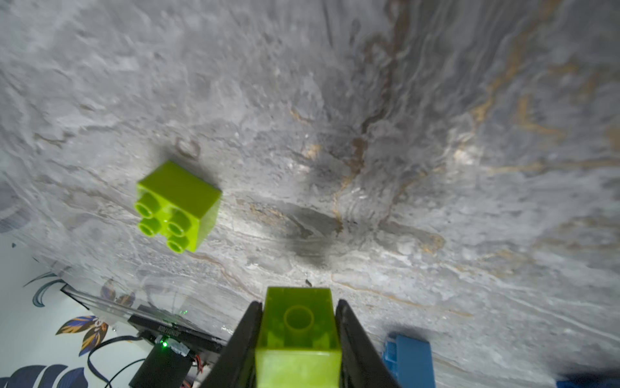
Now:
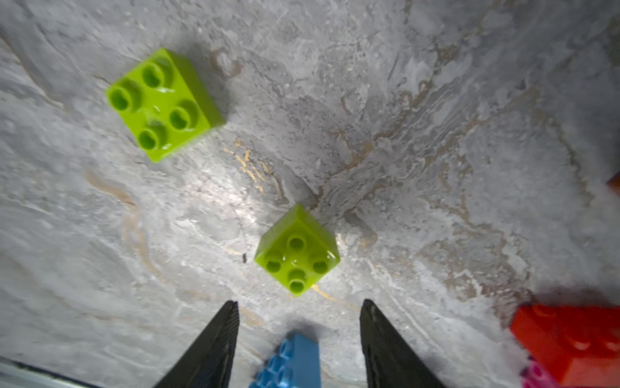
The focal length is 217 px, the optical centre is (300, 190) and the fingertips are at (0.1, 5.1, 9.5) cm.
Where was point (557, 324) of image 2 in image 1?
out of view
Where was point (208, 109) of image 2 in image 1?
[194, 200]
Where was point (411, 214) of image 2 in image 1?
[488, 197]
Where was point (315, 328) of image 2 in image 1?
[418, 331]
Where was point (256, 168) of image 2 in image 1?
[267, 215]
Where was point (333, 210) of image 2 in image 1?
[363, 226]
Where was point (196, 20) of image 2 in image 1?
[151, 130]
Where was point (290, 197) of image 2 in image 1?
[311, 227]
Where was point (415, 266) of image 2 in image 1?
[539, 259]
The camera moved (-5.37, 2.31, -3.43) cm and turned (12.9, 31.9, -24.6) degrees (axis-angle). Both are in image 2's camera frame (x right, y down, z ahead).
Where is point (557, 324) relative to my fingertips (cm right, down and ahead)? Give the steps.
Same point in image 1: out of view, so can't triangulate
Depth by eye ≈ 12.3 cm
Right of the camera ≈ 14.6 cm
Down from the camera ≈ 7.1 cm
Offset = (right, down, depth) - fingertips = (14.6, 7.1, 12.3) - (0.1, 5.1, 9.5) = (14.5, 2.0, 2.8) cm
Between the fingers? no
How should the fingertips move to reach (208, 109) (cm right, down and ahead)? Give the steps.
Same point in image 1: (194, 200)
Lens distortion: small
Corrected for the turn = (194, 200) rotated by (-12.9, -31.9, 24.6) degrees = (-48, 157)
Disparity in x = -48 - 208 = -256 px
Pixels from centre = -48 - 300 = -348 px
Depth = (focal length * move right - pixels from centre * move ahead) / disparity = (217 * (-5.37) - (-348) * (-3.43)) / (-256) = (-1165.29 - 1193.64) / (-256) = -2358.93 / (-256) = 9.2 cm
Right of the camera ≈ -3.9 cm
Down from the camera ≈ -3.2 cm
Offset = (right, down, depth) - fingertips = (-3.9, -3.2, 9.2) - (0.1, 5.1, 9.5) = (-4.0, -8.3, -0.3) cm
Between the fingers? no
